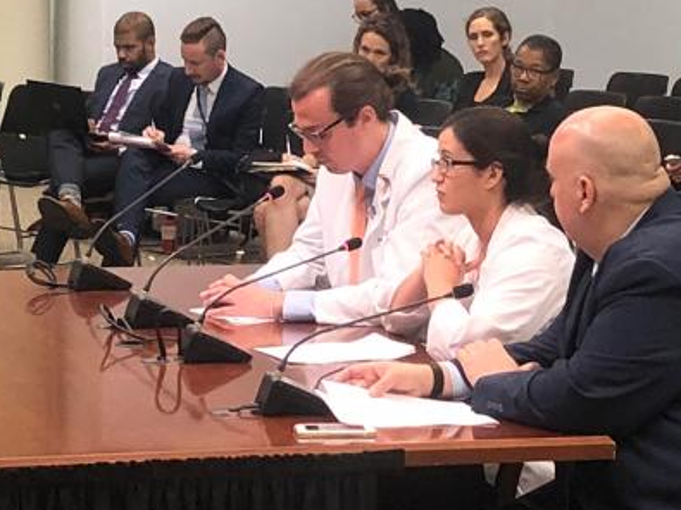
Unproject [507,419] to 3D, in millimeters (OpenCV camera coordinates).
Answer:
(269, 265, 2784)

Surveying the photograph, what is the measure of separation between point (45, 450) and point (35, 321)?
1.14 m

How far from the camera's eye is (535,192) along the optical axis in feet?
11.1

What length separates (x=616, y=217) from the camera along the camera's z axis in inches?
110

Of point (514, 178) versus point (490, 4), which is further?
point (490, 4)

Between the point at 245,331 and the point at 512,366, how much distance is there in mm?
753

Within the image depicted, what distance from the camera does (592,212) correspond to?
280 centimetres

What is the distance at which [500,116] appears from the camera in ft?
11.0

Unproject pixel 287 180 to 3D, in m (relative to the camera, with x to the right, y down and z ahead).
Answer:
(-0.22, -0.30, 7.03)

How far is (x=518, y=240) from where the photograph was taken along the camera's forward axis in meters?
3.34

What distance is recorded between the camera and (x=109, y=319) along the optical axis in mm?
3636

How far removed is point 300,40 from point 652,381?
9.15 meters

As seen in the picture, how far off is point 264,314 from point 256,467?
1263 millimetres

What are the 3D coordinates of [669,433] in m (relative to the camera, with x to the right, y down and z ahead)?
(0.51, 0.28, 2.71)

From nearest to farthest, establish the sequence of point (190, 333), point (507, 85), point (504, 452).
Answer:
1. point (504, 452)
2. point (190, 333)
3. point (507, 85)

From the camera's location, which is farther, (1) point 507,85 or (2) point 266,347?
(1) point 507,85

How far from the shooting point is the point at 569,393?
8.82 ft

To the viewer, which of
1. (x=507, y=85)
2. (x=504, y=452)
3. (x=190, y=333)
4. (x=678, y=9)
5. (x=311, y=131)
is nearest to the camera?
(x=504, y=452)

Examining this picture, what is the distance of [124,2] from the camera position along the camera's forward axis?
11.4 metres

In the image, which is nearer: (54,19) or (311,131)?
(311,131)

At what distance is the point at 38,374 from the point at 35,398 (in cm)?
21

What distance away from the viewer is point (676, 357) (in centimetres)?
267

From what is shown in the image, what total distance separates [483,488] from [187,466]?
3.55 feet
